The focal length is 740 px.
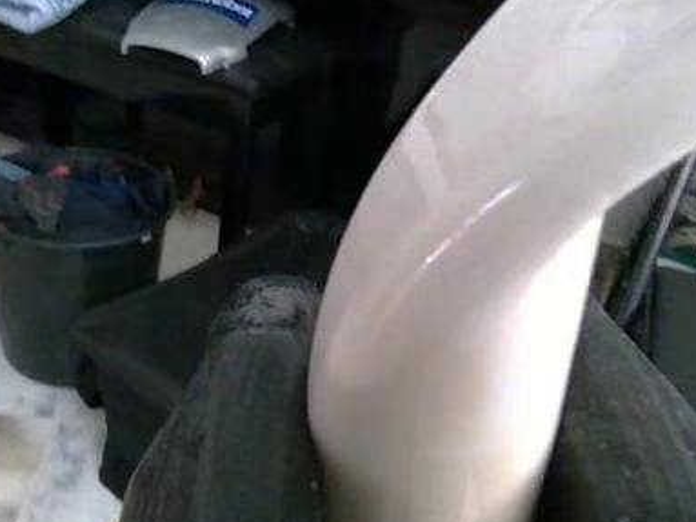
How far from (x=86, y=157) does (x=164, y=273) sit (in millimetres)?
287

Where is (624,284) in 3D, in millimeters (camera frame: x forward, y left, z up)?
(771, -282, -24)

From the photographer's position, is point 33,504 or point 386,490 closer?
point 386,490

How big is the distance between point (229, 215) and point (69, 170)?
0.23 metres

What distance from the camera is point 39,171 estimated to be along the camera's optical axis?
3.217 ft

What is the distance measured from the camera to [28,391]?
0.99m

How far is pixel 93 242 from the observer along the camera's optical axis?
89.5 centimetres

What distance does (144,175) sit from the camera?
1025 millimetres

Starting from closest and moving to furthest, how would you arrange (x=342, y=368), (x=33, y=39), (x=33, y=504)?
1. (x=342, y=368)
2. (x=33, y=504)
3. (x=33, y=39)

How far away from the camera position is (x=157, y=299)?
85.1cm

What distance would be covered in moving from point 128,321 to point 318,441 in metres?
0.78

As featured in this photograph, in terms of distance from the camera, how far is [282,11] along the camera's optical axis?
1043mm

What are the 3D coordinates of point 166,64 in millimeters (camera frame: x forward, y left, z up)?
(927, 229, 247)

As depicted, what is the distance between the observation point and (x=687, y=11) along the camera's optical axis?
0.223ft

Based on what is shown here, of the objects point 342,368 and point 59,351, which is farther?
point 59,351

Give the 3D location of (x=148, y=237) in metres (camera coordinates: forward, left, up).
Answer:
(0.926, 0.254, 0.031)

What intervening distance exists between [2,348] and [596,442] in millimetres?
1099

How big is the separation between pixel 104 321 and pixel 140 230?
0.569 feet

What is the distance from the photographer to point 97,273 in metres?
0.90

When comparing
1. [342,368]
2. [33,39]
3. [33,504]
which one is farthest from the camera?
[33,39]

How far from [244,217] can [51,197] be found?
0.26m

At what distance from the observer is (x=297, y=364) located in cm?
7.0

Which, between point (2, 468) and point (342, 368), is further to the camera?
point (2, 468)
